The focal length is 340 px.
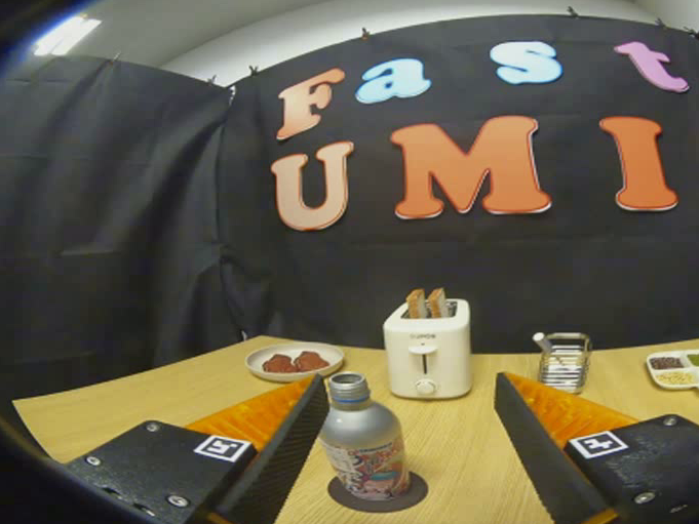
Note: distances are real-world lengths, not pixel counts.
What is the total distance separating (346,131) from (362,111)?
0.257ft

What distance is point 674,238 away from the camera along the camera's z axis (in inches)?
18.18

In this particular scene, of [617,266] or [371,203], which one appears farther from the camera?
[371,203]

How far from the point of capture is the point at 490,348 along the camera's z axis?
702 millimetres

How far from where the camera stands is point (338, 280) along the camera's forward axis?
0.89 meters

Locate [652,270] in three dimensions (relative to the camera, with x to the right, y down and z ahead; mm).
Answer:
(635, 19, 498)

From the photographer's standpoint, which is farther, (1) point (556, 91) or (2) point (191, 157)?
(2) point (191, 157)

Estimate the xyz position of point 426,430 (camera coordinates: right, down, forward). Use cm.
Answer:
(9.5, 26.1, 39.2)

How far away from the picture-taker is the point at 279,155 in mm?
965

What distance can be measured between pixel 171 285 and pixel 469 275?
806 millimetres

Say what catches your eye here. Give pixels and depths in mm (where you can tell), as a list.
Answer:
- white divided dish (692,368)
- clear glass container (565,360)
- light wood-grain tabletop (474,456): 305 mm
- white two-slot toaster (428,349): 443 mm

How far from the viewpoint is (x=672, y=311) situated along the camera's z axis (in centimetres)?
47.0

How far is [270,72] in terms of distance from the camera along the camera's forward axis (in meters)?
0.99

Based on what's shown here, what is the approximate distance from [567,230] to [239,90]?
1.18 metres

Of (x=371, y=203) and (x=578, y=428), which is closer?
(x=578, y=428)

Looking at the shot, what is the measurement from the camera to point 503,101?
0.63 metres

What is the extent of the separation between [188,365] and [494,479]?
0.68m

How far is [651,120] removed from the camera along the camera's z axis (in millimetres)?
455
